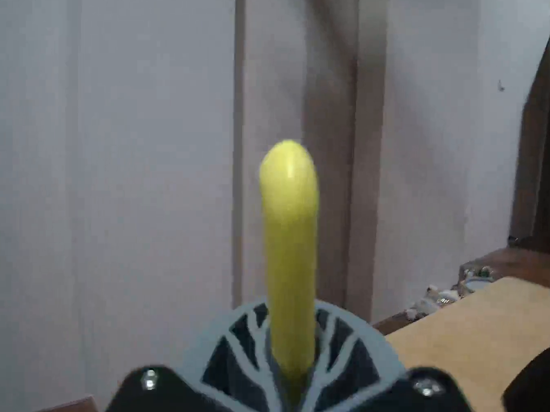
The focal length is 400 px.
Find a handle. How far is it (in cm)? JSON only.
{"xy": [288, 238], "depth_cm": 7.7}
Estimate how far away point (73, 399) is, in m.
1.31
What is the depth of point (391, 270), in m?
2.06
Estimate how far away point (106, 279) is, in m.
1.18
